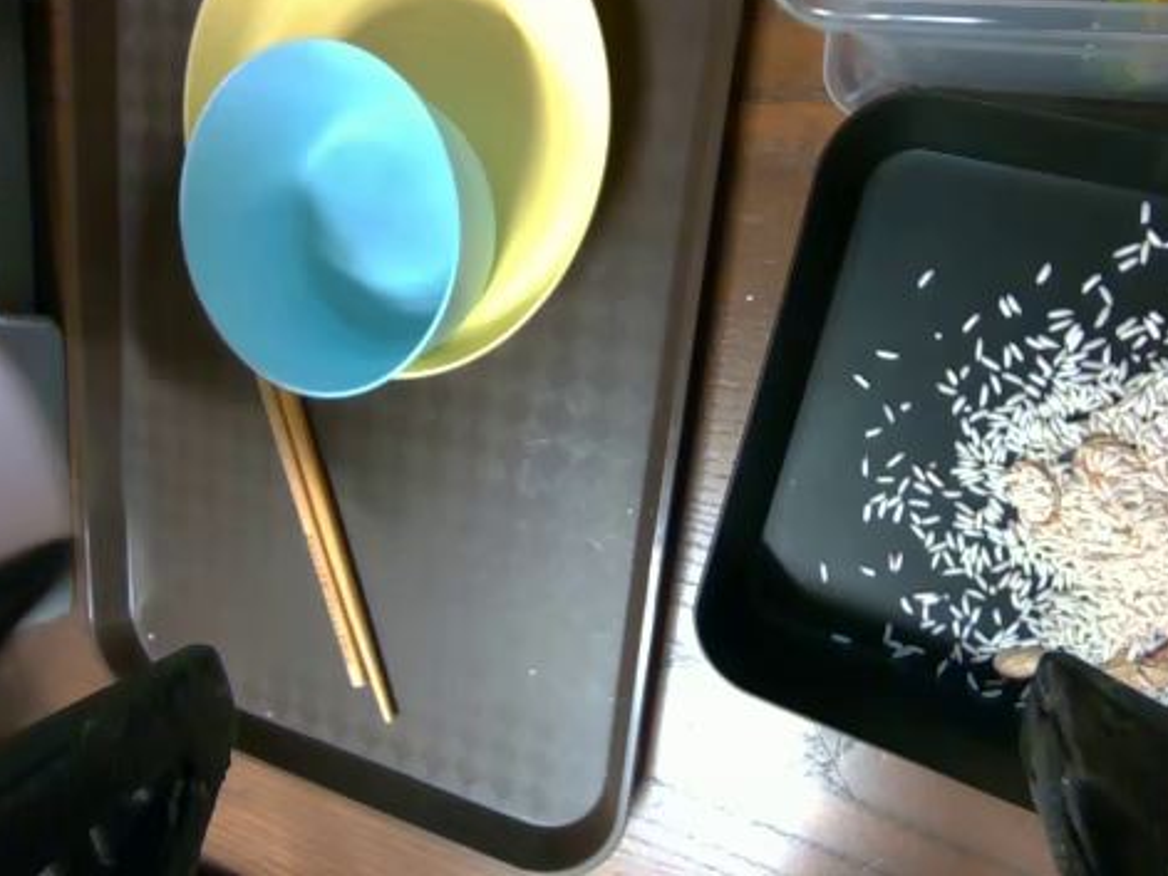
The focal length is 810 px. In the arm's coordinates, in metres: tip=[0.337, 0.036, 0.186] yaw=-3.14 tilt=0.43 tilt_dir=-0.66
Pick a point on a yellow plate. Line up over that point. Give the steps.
Yellow plate: at (489, 43)
Spot straight below the gripper: (814, 439)
Error right in the picture ≈ -0.121 m
Error up in the picture ≈ 0.137 m
Picture right, in the arm's axes = (cos(yaw), sin(yaw)) = (cos(-3.14), sin(-3.14)) = (-1.000, -0.002)
Picture up, in the arm's axes = (-sin(yaw), cos(yaw)) = (0.002, -1.000)
Move = error right · picture right + error up · picture up = -0.121 · (-1.000, -0.002) + 0.137 · (0.002, -1.000) = (0.121, -0.137) m
Goal = tip + move = (0.337, 0.036) + (0.121, -0.137) = (0.458, -0.101) m
Distance to move = √(0.121² + (-0.137)²) = 0.183 m
Lined up already (within 0.02 m)? 0.183 ≥ 0.02, so no
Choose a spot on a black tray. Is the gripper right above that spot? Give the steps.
Black tray: at (502, 462)
Spot straight below the gripper: (814, 439)
Error right in the picture ≈ -0.122 m
Error up in the picture ≈ -0.019 m
Picture right, in the arm's axes = (cos(yaw), sin(yaw)) = (cos(-3.14), sin(-3.14)) = (-1.000, -0.002)
Picture up, in the arm's axes = (-sin(yaw), cos(yaw)) = (0.002, -1.000)
Move = error right · picture right + error up · picture up = -0.122 · (-1.000, -0.002) + (-0.019) · (0.002, -1.000) = (0.122, 0.019) m
Goal = tip + move = (0.337, 0.036) + (0.122, 0.019) = (0.459, 0.055) m
Distance to move = √(0.122² + 0.019²) = 0.123 m
Lined up (within 0.02 m)? 0.123 ≥ 0.02, so no
